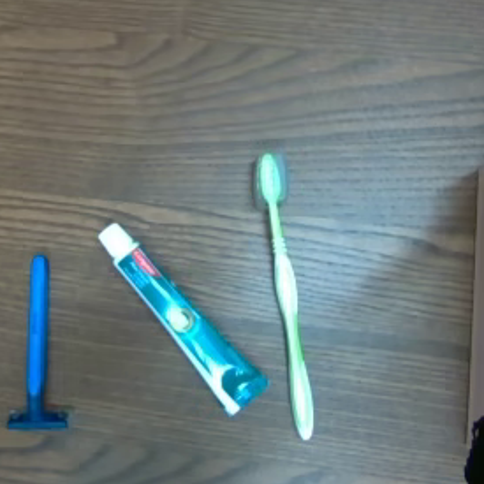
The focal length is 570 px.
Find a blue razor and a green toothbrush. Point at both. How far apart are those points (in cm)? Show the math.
Blue razor: at (39, 345), depth ≈ 37.2 cm
Green toothbrush: at (284, 294), depth ≈ 37.5 cm
Difference across the image ≈ 16.3 cm
Depth difference = 37.5 − 37.2 = 0.3 cm
Straight-line distance = √(difference across the image² + depth difference²) = √(16.3² + 0.3²) = 16.3 cm
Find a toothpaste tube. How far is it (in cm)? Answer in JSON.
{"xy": [178, 338], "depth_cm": 37.0}
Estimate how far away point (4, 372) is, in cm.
38.6
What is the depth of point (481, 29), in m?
0.401
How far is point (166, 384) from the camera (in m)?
0.380
